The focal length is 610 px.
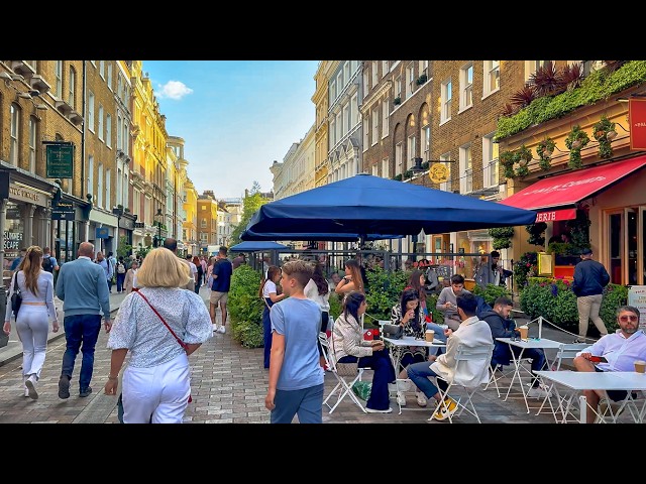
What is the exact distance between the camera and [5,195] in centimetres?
1071

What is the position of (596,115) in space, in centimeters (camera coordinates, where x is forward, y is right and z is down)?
(1252, 565, -262)

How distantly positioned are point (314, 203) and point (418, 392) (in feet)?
8.62

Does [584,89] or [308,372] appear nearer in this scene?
[308,372]

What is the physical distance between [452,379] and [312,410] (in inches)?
87.3

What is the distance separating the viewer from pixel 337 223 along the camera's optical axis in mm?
10484

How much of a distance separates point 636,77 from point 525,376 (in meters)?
6.21

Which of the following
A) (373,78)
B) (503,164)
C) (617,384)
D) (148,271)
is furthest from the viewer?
(373,78)

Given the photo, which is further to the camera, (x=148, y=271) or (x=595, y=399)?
(x=595, y=399)

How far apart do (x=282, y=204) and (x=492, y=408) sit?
3.47 m

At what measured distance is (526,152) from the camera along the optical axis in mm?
14984

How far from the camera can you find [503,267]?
682 inches

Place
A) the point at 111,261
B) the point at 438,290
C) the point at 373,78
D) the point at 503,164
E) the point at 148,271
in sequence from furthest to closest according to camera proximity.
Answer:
the point at 373,78 → the point at 111,261 → the point at 503,164 → the point at 438,290 → the point at 148,271

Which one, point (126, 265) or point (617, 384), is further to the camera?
point (126, 265)

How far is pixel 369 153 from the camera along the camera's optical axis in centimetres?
3597

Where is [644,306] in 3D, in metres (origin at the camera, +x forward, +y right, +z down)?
(9.63, 5.11, 1.02)

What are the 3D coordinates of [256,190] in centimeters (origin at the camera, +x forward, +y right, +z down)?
(6894, -753, -592)

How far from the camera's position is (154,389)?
12.1 feet

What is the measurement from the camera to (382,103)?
1307 inches

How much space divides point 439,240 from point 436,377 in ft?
61.1

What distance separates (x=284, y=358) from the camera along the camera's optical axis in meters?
3.99

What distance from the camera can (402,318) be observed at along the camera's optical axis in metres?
7.19

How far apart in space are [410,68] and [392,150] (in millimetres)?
4486
